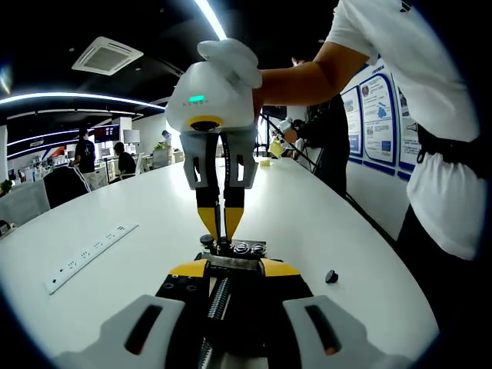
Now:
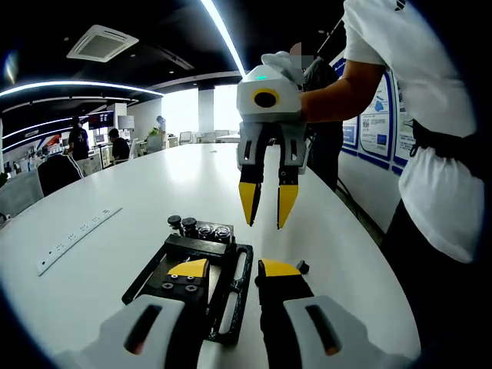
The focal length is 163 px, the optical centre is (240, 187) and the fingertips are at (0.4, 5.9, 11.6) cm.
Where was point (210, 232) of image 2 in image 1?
[245, 250]
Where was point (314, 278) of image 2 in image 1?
[343, 286]
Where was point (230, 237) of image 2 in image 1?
[265, 253]
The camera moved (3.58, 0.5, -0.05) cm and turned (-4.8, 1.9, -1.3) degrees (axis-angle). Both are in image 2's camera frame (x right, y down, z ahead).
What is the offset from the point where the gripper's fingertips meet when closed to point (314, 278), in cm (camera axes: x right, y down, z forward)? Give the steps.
In image 1: (343, 286)
Lens distortion: too large to triangulate
Estimated depth: about 17.5 cm
Right of the camera: about 9.8 cm
Down from the camera: about 12.0 cm
Offset = (right, down, depth) - fingertips = (9.8, 12.0, 17.5) - (0.4, 5.9, 11.6) = (9.4, 6.1, 5.9) cm
Between the fingers? no
